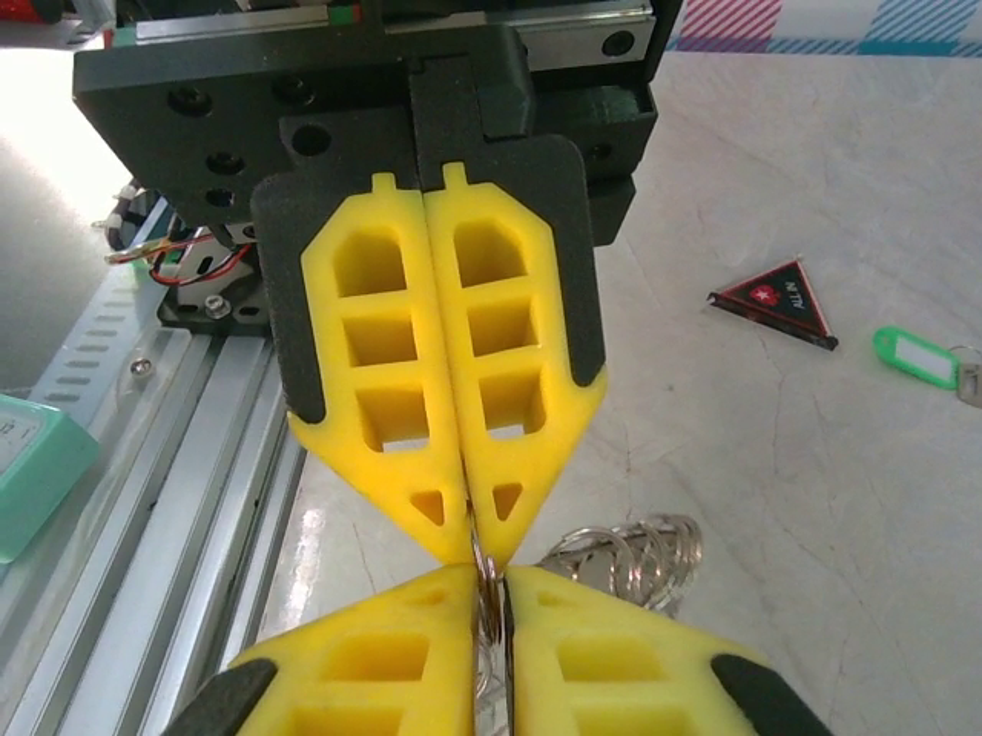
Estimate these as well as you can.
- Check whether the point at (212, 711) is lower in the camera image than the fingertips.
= yes
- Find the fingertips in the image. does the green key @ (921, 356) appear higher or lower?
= higher
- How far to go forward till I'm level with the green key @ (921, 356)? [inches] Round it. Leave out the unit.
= 8
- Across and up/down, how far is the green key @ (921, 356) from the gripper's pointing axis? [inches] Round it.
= 9 to the right, then 2 down
